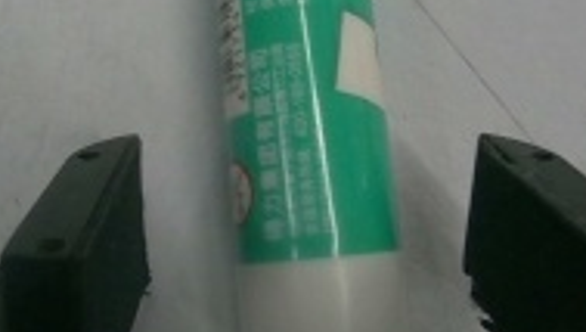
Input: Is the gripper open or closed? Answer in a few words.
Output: It is open.
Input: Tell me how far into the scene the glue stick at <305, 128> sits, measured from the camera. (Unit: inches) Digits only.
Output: 3.8
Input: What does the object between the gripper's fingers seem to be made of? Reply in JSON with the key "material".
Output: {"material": "plastic"}
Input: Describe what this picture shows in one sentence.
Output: A green and white tube with pale printed writing, which looks like a glue stick, lies on a light grey surface between two black gripper fingers.
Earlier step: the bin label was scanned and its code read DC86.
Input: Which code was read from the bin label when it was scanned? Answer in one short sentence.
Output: The bin label's code was DC86.
